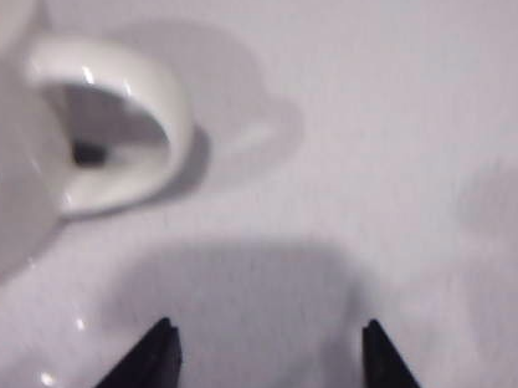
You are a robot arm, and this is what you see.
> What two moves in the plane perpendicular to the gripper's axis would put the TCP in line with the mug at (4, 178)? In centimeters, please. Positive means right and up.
[-8.9, -2.2]
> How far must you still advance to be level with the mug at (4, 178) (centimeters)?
7.2
